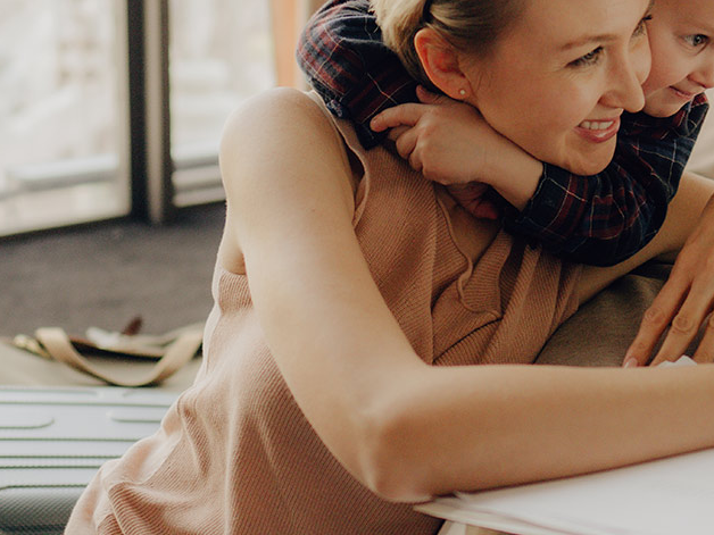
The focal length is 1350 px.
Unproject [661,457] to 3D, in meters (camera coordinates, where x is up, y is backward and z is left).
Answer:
(-0.11, -0.76, -0.17)

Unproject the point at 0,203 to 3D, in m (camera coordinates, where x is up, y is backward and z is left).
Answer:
(0.16, -3.43, 0.87)

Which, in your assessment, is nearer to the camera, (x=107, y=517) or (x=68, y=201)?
(x=107, y=517)

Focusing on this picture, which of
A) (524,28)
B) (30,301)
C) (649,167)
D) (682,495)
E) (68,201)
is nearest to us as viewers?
(682,495)

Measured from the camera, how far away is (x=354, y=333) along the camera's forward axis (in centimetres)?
79

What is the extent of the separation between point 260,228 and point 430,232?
148mm

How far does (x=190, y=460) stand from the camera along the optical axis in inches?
39.6

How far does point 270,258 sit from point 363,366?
0.40 feet

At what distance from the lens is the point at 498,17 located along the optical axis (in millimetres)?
896

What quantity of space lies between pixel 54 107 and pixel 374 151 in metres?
2.61

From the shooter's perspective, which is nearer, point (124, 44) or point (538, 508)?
point (538, 508)

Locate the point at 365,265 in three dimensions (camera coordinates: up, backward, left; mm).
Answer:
(2, -864, -6)

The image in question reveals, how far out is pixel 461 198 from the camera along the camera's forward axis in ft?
3.30

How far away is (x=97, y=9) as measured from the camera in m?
3.42

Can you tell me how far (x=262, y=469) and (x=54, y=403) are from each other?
652 mm

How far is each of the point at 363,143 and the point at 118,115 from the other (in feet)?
8.58

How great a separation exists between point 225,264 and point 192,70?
2.63 m

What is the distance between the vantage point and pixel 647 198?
3.54ft

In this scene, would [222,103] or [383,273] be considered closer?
[383,273]

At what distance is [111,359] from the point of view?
197 cm

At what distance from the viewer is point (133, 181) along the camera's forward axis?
3.58 meters

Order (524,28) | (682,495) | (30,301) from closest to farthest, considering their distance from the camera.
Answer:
(682,495)
(524,28)
(30,301)

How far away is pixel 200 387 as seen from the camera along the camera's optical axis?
3.37 feet
